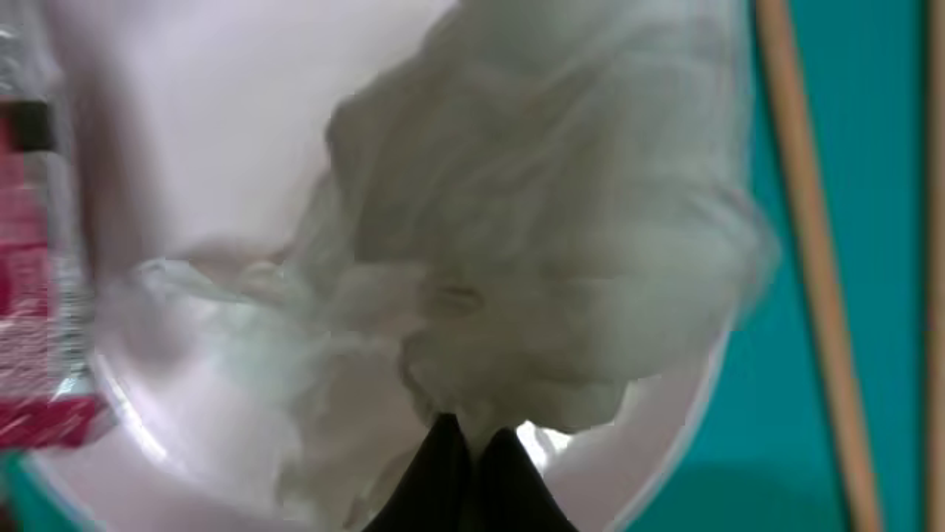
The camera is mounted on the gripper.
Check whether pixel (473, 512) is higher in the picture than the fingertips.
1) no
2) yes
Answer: 1) no
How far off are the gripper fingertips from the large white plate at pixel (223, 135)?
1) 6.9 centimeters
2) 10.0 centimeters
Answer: 2) 10.0 centimeters
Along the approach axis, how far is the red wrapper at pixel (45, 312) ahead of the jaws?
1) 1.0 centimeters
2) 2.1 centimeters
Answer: 2) 2.1 centimeters
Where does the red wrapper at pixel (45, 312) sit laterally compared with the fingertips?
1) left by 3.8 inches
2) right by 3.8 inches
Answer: 1) left by 3.8 inches
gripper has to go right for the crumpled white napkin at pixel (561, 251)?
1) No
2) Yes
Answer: 2) Yes
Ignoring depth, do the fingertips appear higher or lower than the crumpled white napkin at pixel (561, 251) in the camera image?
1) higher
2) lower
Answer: 2) lower
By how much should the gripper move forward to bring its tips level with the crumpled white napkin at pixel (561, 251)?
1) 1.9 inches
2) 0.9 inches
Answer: 1) 1.9 inches
